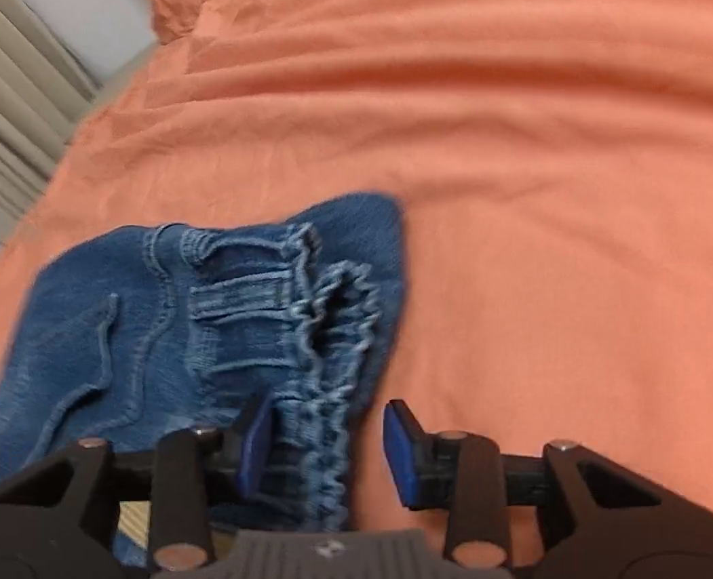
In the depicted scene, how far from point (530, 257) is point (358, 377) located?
0.07 meters

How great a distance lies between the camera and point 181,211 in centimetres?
30.8

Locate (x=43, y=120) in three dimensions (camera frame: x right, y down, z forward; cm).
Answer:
(-88.5, -48.4, 117.9)

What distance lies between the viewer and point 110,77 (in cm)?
142.5

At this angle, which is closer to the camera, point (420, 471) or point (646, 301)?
point (420, 471)

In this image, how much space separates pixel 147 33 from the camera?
129.7 centimetres

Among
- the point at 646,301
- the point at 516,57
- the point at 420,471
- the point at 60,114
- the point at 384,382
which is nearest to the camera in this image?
the point at 420,471

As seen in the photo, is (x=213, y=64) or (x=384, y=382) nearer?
(x=384, y=382)

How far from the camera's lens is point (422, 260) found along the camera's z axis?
0.20m

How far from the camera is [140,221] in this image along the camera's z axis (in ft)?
1.07

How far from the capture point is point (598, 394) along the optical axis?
136mm

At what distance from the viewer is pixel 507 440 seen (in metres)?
0.14

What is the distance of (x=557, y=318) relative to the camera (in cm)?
15.6

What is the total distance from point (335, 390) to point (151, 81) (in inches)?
21.61

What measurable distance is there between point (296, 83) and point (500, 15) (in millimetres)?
143

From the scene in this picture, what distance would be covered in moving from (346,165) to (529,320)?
13.1cm

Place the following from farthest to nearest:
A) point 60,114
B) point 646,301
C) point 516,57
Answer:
point 60,114 → point 516,57 → point 646,301

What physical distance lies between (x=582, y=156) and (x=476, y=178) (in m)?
0.05

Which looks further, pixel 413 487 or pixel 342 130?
pixel 342 130

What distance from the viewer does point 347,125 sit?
10.42 inches

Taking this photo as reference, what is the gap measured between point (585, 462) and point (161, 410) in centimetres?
15.2

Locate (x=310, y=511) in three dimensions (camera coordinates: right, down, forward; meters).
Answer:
(-0.012, 0.059, 0.125)

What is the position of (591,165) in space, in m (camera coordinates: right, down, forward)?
(0.093, -0.048, 0.179)
